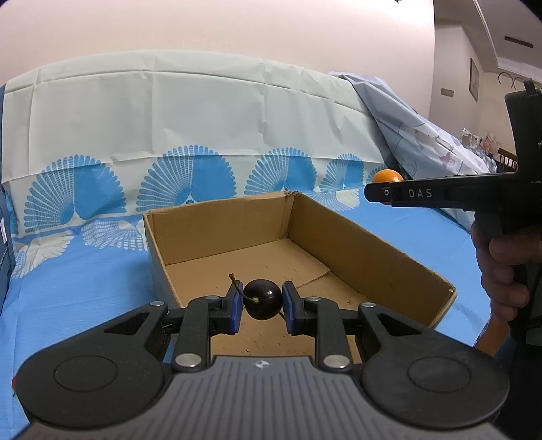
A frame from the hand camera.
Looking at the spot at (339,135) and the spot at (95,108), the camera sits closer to the spot at (95,108).
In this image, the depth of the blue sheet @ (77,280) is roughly 35.7 cm.
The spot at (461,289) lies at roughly 42.3 cm from the camera.
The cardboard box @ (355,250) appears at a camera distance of 38.3 cm.
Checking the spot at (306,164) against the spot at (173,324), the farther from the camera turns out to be the spot at (306,164).
